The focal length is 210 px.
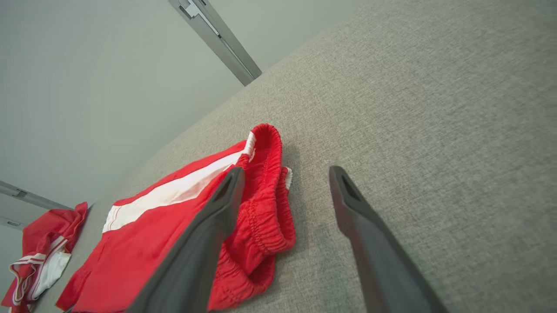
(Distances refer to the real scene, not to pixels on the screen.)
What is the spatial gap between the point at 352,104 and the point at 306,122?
44 mm

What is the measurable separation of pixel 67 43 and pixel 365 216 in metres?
0.73

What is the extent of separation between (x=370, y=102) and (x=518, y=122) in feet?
0.29

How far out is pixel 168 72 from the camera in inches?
22.55

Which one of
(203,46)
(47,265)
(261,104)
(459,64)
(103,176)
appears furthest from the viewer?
(103,176)

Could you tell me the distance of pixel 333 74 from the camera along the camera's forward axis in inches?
8.77

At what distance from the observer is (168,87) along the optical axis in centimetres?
59.9

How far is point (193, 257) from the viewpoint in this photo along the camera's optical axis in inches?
2.54

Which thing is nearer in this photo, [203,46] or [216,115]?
[216,115]

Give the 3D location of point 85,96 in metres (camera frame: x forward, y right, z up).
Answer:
(0.567, -0.528, 0.163)

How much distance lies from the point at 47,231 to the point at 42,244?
112mm

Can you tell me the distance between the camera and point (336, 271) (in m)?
0.12

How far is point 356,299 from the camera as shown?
11.2 centimetres

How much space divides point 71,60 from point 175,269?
2.328 ft

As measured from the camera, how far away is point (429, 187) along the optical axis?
0.396 feet

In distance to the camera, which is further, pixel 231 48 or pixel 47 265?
pixel 231 48

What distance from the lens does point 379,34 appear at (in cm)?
22.1

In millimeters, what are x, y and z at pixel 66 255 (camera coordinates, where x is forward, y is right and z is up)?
(357, -371, -176)

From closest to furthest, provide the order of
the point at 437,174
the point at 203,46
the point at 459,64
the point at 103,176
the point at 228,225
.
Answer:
the point at 228,225
the point at 437,174
the point at 459,64
the point at 203,46
the point at 103,176

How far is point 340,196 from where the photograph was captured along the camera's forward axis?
8.9 centimetres

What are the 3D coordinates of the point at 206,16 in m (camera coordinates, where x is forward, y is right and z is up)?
(0.511, -0.173, 0.338)

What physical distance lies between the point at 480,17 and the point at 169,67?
61.9 centimetres
